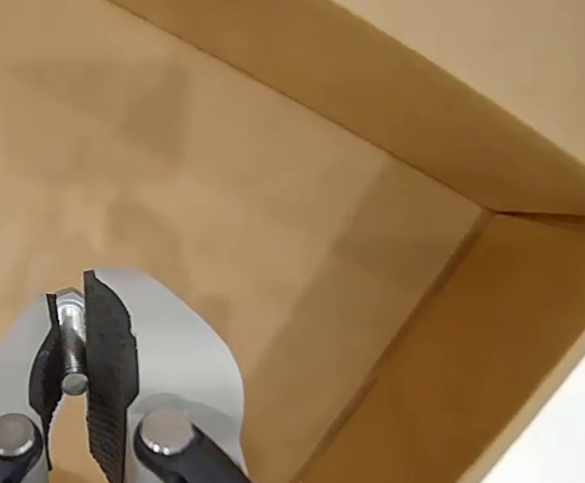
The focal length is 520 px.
The image puts the small silver bolt at (72, 346) at a depth of 11.3 centimetres.
The image puts the point at (252, 121) at a depth of 19.5 centimetres.
The image puts the point at (95, 251) at a depth of 19.1 centimetres.
The image puts the point at (551, 453) at a depth of 25.3 centimetres.
The image puts the point at (297, 351) at a depth of 21.6 centimetres.
